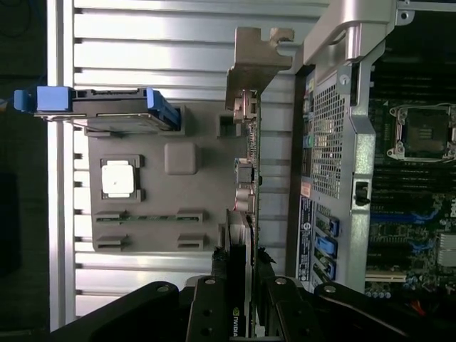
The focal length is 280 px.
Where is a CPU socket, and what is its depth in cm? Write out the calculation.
Location: (425, 135)
Opposite edges: (421, 105), (421, 161)
Apparent size = 161 - 105 = 56 px
Real size ≈ 7.5 cm
Distance = focal length · real size / apparent size = 280 · 7.5 / 56 = 37.5 cm
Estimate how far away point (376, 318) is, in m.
0.083
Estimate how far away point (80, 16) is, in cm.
38.6
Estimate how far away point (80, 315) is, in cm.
41.1
